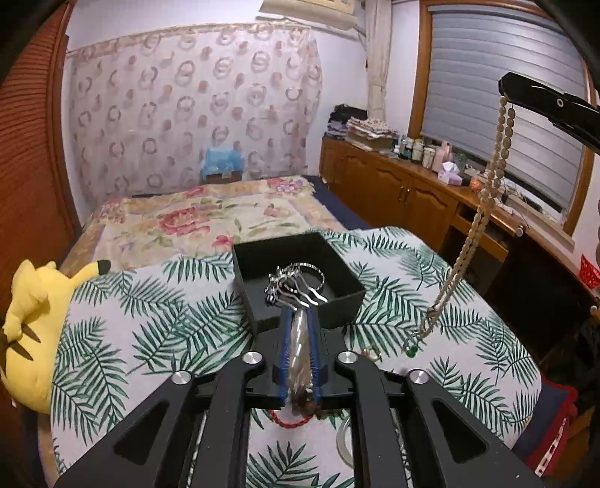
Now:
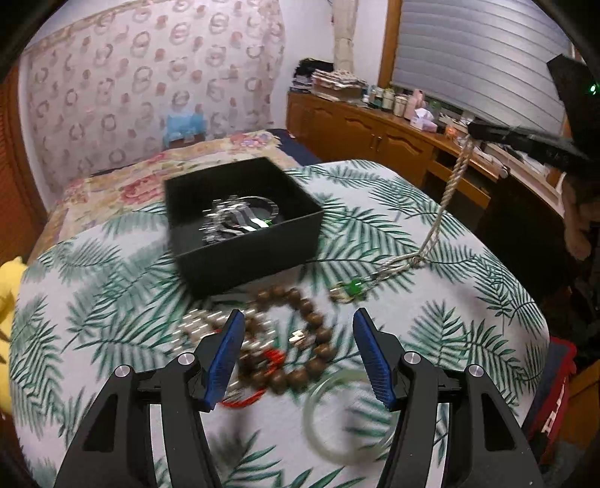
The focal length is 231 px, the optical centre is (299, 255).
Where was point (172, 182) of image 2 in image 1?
[241, 246]
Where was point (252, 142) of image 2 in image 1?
[288, 187]
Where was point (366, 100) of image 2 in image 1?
[396, 150]
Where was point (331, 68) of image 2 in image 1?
[365, 116]
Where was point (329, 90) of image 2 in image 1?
[362, 139]
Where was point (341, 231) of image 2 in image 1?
[373, 299]
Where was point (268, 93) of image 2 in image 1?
[304, 137]
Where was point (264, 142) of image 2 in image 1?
[299, 188]
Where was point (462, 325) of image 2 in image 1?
[461, 377]
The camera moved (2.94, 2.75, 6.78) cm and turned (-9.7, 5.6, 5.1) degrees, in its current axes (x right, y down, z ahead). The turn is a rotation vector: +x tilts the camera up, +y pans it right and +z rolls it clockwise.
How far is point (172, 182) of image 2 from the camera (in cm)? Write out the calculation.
Same point in image 1: (241, 246)
Lens distortion: too large to triangulate
Depth by eye ~ 21.5 cm
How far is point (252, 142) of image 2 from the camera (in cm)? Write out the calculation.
Same point in image 1: (288, 187)
Lens distortion: too large to triangulate
Depth by eye ~ 122.3 cm
